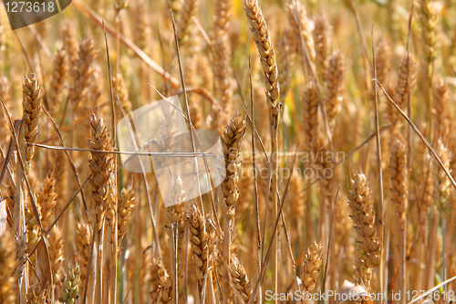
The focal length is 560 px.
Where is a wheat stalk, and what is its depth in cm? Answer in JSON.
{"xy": [364, 227], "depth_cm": 40.4}
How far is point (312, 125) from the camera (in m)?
0.534
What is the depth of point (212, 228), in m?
0.381
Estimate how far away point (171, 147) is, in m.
0.453
